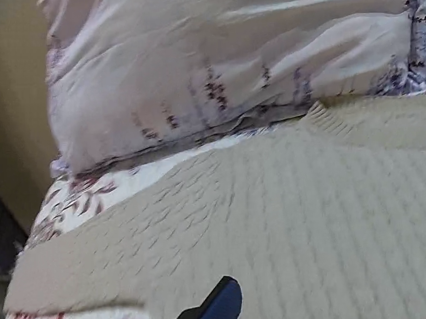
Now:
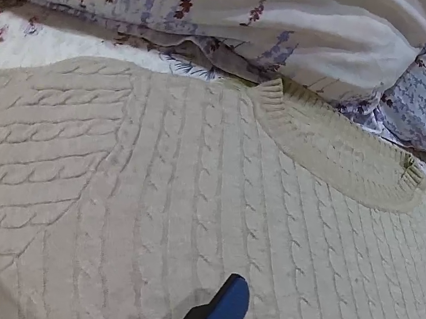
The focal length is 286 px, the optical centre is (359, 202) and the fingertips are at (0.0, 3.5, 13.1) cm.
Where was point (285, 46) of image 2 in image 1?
[303, 79]
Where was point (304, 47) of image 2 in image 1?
[315, 71]
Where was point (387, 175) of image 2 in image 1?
out of view
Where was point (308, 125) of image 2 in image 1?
[357, 117]
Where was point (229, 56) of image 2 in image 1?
[278, 109]
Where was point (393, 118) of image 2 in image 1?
out of view
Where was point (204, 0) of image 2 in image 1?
[230, 89]
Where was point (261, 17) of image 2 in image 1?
[271, 74]
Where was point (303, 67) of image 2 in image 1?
[325, 83]
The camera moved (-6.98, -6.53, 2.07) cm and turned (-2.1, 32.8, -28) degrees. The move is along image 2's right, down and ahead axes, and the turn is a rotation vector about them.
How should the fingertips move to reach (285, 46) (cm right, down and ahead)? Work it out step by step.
Same point in image 1: (303, 79)
Lens distortion: too large to triangulate
Depth by eye ≈ 20.0 cm
Right of the camera ≈ -5.9 cm
Down from the camera ≈ -12.5 cm
From the fingertips = (right, down, depth) − fingertips = (-5.9, -12.5, 20.0) − (0.0, 3.5, 13.1) = (-5.9, -16.0, 6.9) cm
Is that point where the fingertips would close? no
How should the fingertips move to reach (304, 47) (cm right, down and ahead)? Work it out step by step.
Same point in image 1: (315, 71)
Lens distortion: too large to triangulate
Depth by eye ≈ 20.5 cm
Right of the camera ≈ -4.5 cm
Down from the camera ≈ -12.6 cm
From the fingertips = (right, down, depth) − fingertips = (-4.5, -12.6, 20.5) − (0.0, 3.5, 13.1) = (-4.5, -16.1, 7.4) cm
Is that point where the fingertips would close? no
